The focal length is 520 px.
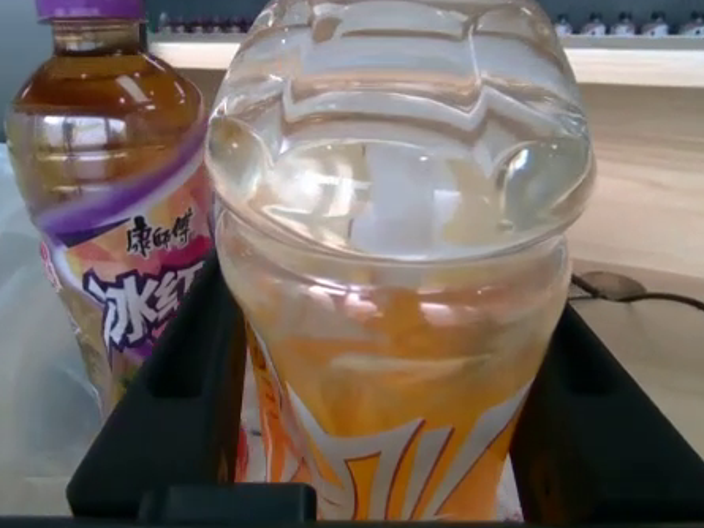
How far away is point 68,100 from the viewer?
0.489ft

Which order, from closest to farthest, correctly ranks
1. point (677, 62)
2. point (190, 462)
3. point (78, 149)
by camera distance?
1. point (190, 462)
2. point (78, 149)
3. point (677, 62)

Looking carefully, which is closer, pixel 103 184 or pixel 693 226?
pixel 103 184

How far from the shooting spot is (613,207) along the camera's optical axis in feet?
1.398

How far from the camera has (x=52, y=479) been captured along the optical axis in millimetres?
241

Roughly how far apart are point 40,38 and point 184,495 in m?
0.431

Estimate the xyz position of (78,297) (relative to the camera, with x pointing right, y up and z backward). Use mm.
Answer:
(-90, -11, -166)

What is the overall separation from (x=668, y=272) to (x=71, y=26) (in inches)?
17.62

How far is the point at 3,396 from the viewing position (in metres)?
0.246

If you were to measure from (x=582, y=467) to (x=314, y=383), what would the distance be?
4.1 cm

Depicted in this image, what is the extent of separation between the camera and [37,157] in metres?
0.150

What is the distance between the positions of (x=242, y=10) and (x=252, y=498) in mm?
1996

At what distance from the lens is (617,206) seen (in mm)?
424

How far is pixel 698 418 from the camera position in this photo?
11.52 inches

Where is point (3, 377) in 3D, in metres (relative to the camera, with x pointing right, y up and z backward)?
(-0.171, -0.056, -0.246)

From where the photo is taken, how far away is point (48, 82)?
0.498 feet

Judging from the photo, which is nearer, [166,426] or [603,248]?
[166,426]

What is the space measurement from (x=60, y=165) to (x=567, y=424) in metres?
0.147

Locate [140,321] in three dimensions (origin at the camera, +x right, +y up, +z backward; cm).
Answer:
(-7.1, -1.9, -17.1)

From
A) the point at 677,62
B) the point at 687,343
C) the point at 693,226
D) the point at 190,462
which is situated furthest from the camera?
the point at 693,226

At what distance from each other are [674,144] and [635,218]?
63 mm

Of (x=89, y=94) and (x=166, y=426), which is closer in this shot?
(x=166, y=426)

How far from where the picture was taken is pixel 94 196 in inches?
5.88
